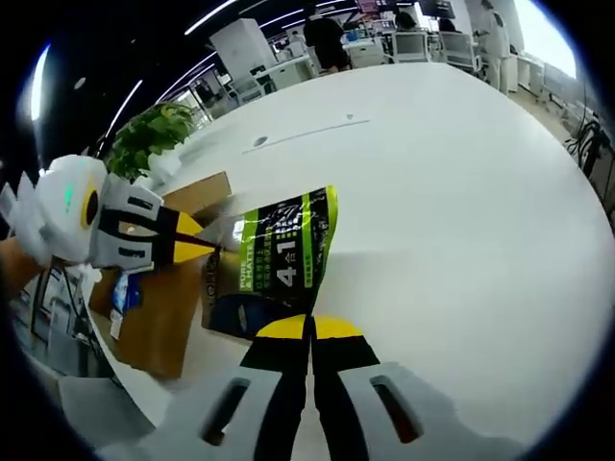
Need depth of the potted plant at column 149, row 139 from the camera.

47.1 cm

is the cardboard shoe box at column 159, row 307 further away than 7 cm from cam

yes

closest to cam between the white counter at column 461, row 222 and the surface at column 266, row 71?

the white counter at column 461, row 222

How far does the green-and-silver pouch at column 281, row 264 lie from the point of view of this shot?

14.9 cm

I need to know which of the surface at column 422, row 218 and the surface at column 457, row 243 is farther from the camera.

the surface at column 422, row 218

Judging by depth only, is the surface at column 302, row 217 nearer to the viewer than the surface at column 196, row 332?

yes

